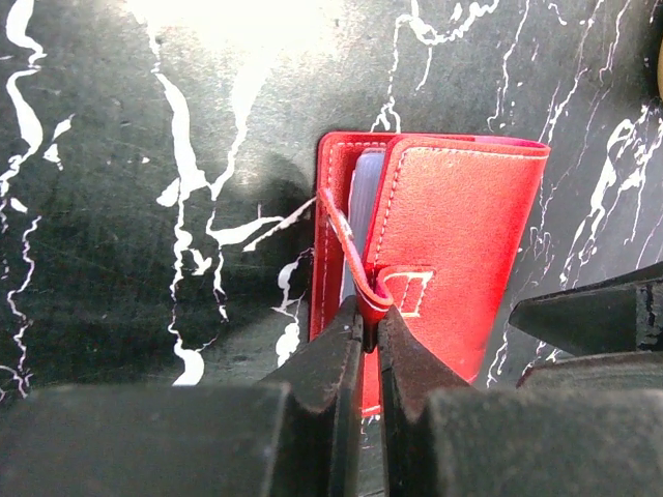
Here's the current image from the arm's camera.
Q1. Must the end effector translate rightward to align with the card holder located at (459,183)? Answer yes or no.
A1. Yes

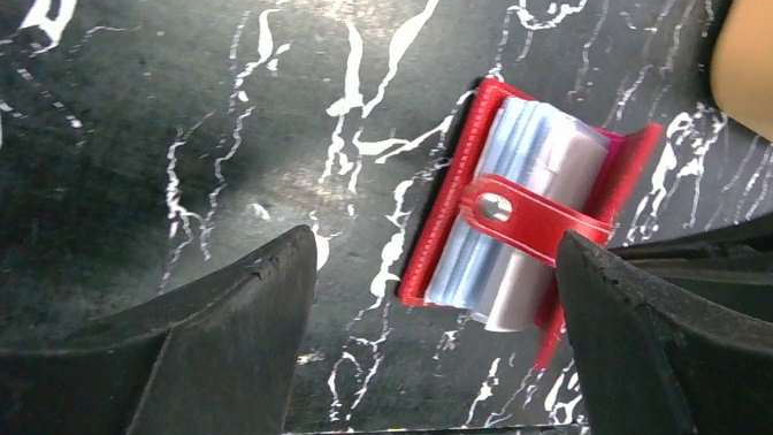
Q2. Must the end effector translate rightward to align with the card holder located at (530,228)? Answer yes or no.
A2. Yes

